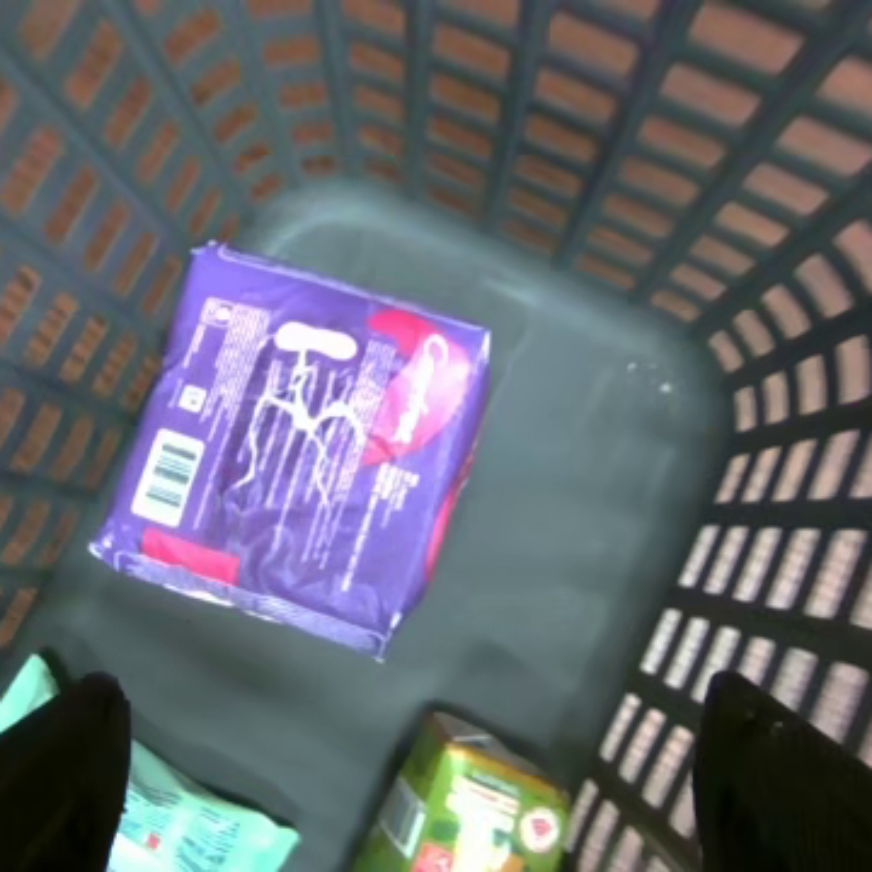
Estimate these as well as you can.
L/R of the barcode at x=170, y=468 w.r.t. gripper: Left.
jaw tips to the barcode at x=170, y=468 forward along the gripper's axis: 18.1 centimeters.
